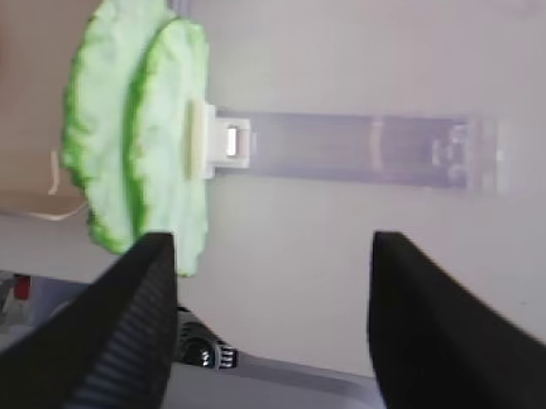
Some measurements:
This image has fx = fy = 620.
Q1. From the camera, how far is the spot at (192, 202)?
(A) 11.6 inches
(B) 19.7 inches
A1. A

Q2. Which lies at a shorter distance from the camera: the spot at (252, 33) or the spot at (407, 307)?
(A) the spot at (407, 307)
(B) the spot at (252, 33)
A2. A

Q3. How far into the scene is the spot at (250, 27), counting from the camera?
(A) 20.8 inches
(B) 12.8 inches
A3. B

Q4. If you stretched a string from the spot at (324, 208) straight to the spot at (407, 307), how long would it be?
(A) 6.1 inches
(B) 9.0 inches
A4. B

